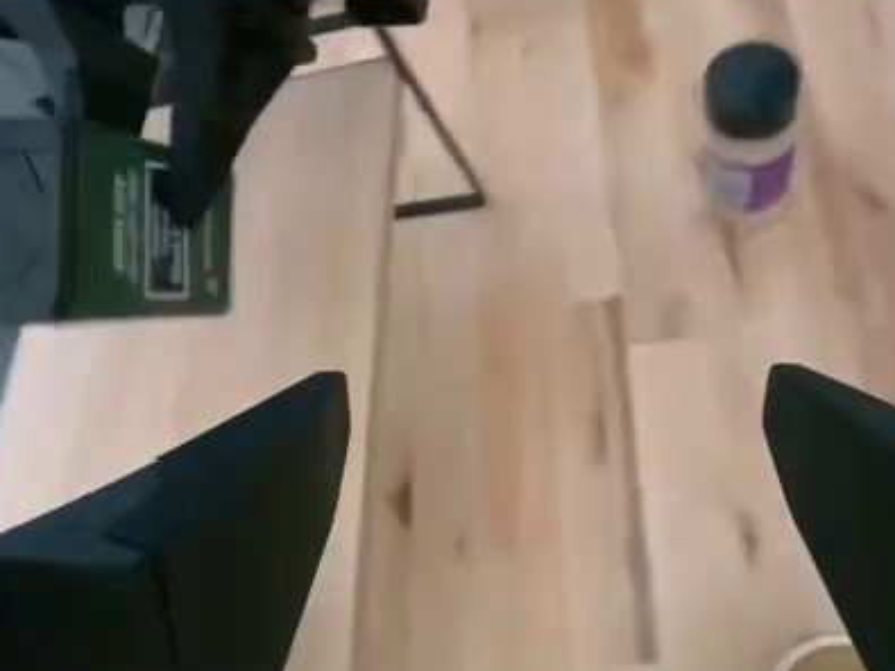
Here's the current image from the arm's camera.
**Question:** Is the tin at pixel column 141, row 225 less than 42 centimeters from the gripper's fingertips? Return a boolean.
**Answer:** True

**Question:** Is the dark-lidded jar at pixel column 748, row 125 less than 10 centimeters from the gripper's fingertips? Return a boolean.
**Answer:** False

